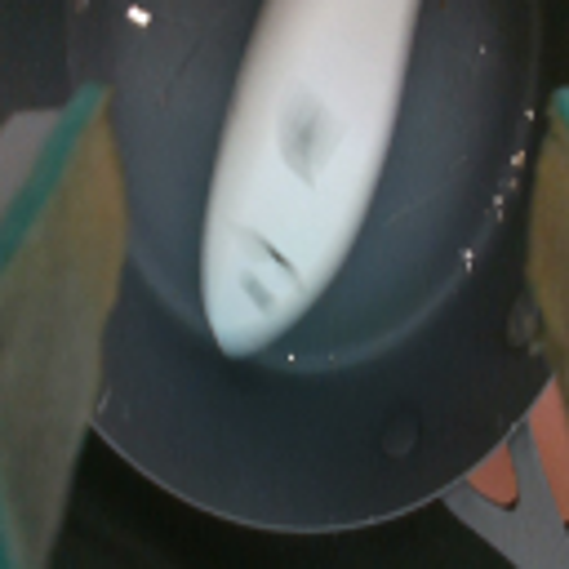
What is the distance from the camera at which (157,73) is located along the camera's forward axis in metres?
0.168

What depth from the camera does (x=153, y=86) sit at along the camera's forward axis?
0.554 ft
